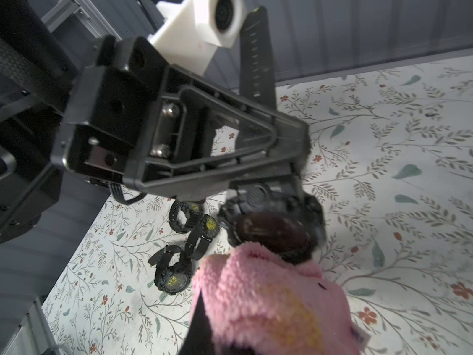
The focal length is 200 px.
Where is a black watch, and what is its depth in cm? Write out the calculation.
Pixel: (205, 231)
Edge pixels: (191, 231), (209, 244)
Span in pixels = √((209 - 191)² + (244 - 231)²) = 22 px
Actual span ≈ 4.3 cm
Distance = focal length · actual span / span in pixels = 200 · 4.3 / 22 = 39.1 cm
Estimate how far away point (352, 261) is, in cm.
25.8
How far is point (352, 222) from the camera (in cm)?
28.0
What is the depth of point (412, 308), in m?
0.21
